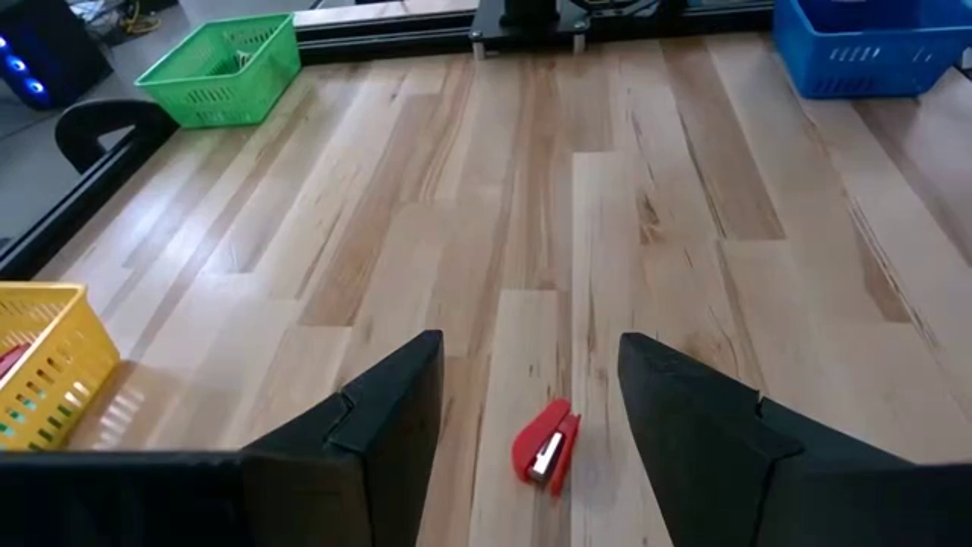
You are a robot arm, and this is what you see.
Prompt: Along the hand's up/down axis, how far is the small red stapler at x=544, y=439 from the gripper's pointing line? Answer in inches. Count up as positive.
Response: -3.6

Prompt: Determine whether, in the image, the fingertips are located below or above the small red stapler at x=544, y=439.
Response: above

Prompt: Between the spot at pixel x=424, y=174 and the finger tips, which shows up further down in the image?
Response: the finger tips

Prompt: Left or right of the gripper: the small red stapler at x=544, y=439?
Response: right

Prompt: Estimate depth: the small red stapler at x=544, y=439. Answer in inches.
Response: 8.8

